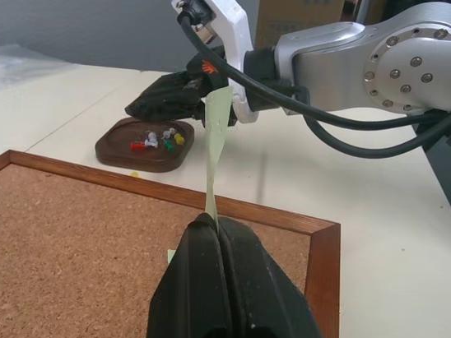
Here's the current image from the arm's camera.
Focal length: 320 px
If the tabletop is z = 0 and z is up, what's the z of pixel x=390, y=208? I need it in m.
It's 0.000 m up.

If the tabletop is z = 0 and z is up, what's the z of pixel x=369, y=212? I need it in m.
Its height is 0.000 m.

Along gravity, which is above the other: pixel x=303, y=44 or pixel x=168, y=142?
Pixel x=303, y=44 is higher.

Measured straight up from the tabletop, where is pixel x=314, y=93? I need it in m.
It's 0.082 m up.

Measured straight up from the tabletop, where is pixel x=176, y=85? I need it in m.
It's 0.075 m up.

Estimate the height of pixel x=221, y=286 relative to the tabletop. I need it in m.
It's 0.108 m up.

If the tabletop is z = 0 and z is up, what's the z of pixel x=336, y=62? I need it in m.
It's 0.105 m up.

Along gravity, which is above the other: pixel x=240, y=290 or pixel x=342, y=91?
It's pixel x=240, y=290.

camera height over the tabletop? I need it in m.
The camera is at 0.161 m.

